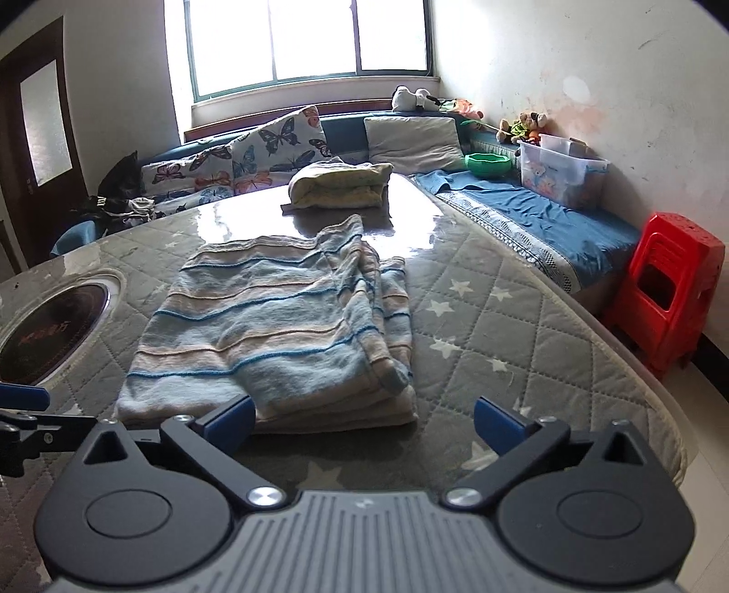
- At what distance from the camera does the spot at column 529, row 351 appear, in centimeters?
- Close to 22.6 cm.
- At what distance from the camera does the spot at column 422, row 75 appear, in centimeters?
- Close to 233.9 cm.
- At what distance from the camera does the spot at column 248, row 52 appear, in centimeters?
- Close to 196.5 cm.
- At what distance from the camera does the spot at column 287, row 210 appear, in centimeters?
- Close to 49.8 cm.
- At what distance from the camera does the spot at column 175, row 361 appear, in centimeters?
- Close to 21.2 cm.
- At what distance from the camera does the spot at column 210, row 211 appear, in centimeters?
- Close to 54.7 cm.
